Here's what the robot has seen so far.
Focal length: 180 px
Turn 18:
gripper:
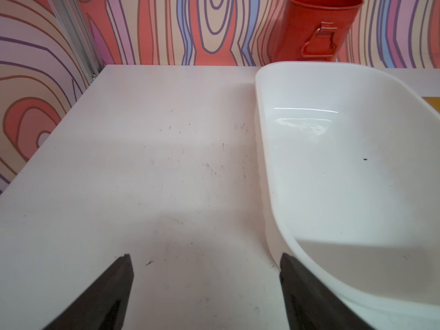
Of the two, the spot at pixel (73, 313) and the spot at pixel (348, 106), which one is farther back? the spot at pixel (348, 106)
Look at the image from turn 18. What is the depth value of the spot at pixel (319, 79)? Roughly 10.1 inches.
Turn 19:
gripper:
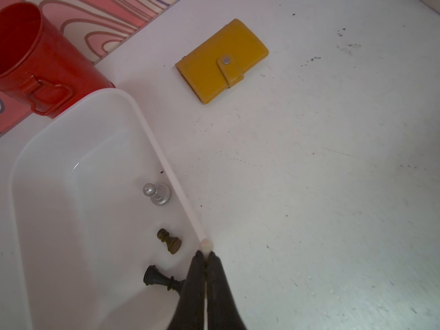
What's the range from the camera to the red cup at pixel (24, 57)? 6.0 inches or so.
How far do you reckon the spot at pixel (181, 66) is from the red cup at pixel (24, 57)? About 6.4 inches.
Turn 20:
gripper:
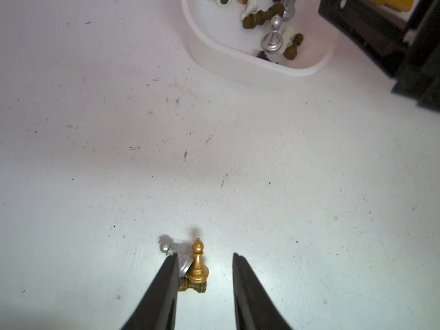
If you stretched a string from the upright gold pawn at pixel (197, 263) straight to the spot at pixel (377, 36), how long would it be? It's about 9.5 inches.
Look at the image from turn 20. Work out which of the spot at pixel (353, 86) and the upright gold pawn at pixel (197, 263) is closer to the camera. Pretty sure it's the upright gold pawn at pixel (197, 263).
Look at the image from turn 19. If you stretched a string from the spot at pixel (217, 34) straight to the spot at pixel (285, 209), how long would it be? roughly 9.1 inches
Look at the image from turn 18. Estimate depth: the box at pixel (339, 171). Roughly 8.8 inches from the viewpoint.
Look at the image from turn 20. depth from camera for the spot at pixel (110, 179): 7.8 inches from the camera.
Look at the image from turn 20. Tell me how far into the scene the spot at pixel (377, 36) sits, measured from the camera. Somewhere near 5.5 inches.
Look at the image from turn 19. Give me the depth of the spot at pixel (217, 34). I'd say 10.0 inches.
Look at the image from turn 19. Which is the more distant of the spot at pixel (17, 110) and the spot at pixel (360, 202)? The spot at pixel (17, 110) is the more distant one.
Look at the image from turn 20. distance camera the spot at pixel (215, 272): The spot at pixel (215, 272) sits about 8.7 inches away.
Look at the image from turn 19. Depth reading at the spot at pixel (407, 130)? Roughly 8.2 inches from the viewpoint.
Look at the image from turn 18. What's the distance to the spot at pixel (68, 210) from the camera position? Roughly 7.0 inches from the viewpoint.
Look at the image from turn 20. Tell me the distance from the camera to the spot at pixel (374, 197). About 11.1 inches from the camera.
